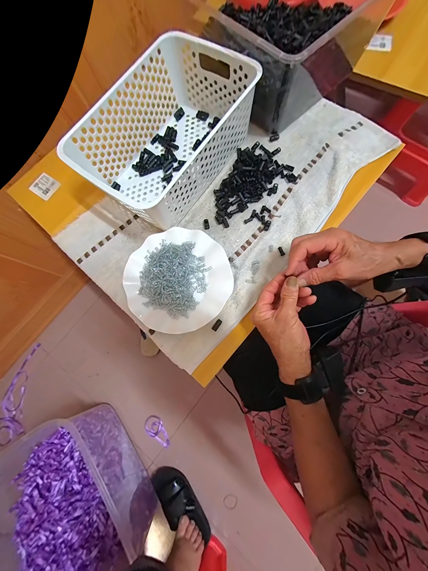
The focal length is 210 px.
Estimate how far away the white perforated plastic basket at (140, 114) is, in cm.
38.9
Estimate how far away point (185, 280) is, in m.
0.363
